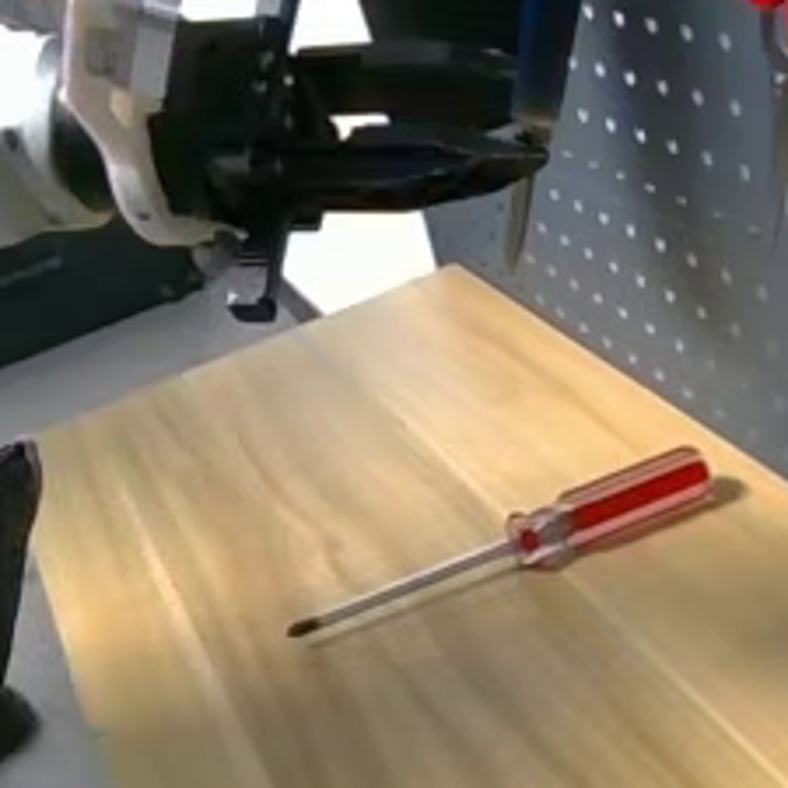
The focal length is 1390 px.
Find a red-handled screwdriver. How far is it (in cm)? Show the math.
Position in the image: (660, 492)
Edges: (297, 636), (709, 469)
Span in pixels = sqrt((709 - 297)^2 + (636 - 469)^2) = 445 px
Actual span ≈ 17.9 cm
Depth = focal length * actual span / span in pixels = 1390 * 17.9 / 445 = 55.9 cm
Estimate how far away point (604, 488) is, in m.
0.566
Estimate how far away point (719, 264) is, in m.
0.578
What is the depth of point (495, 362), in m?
0.724
